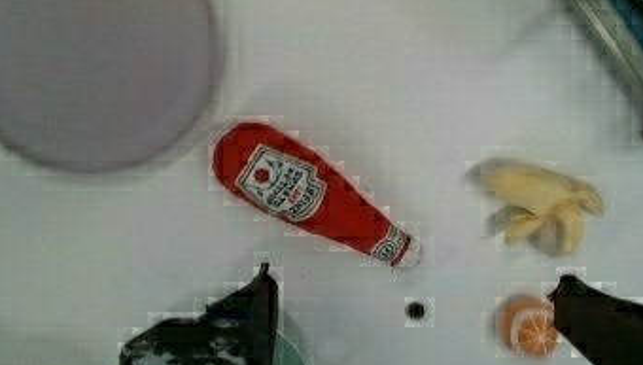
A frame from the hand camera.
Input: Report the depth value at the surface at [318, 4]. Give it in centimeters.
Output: 55.7 centimeters
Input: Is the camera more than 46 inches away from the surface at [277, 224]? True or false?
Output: false
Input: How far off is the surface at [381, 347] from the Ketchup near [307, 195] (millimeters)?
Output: 162 millimeters
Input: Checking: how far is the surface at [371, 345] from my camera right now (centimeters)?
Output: 54.9 centimeters
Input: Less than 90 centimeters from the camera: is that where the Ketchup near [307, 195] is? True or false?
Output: true
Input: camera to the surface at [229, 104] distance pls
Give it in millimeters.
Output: 549 millimeters
